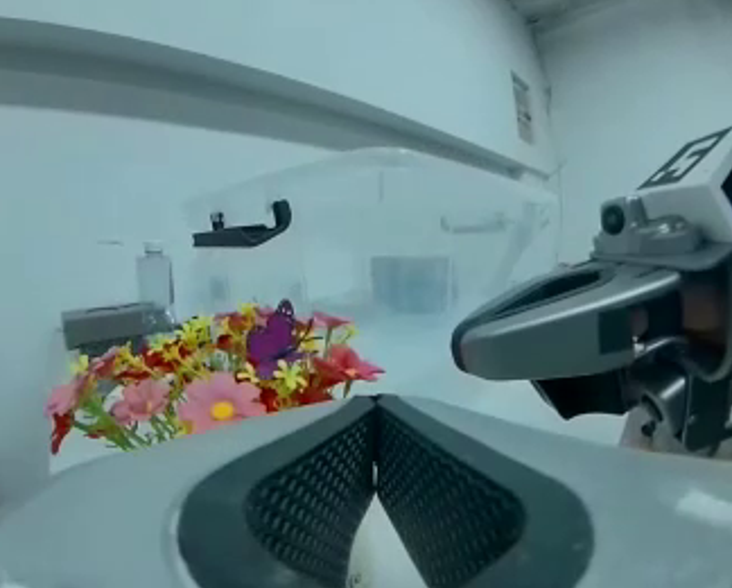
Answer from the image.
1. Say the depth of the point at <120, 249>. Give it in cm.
About 80.6 centimeters.
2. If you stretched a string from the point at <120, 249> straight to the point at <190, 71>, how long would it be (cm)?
It comes to 55.0 centimeters.
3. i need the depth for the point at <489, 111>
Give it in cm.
Roughly 187.3 centimeters.
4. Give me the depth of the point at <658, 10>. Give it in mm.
The camera is 1749 millimeters from the point at <658, 10>.
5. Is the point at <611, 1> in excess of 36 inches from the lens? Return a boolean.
True
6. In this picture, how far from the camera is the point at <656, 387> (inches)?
Maybe 5.5 inches.
